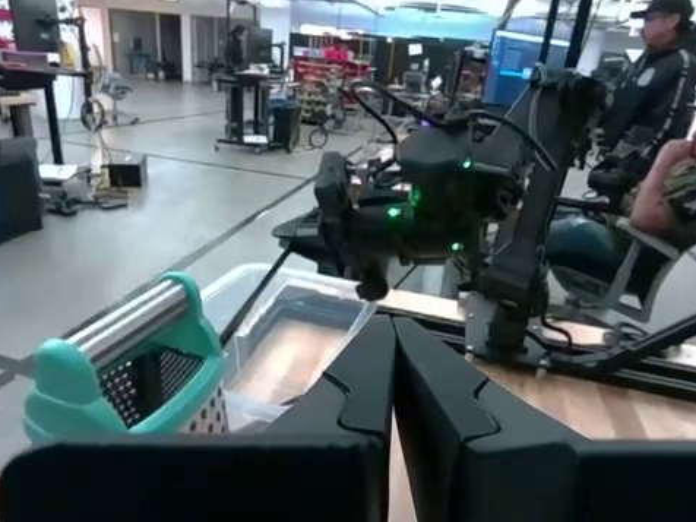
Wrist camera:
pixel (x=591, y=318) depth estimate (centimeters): 254
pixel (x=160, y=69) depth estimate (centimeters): 574
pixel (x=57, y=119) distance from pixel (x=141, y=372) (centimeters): 441
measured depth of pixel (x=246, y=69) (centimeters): 522
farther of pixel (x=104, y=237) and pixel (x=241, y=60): pixel (x=241, y=60)
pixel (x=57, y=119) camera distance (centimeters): 393
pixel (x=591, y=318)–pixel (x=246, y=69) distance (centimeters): 435
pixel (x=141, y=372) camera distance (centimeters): 36
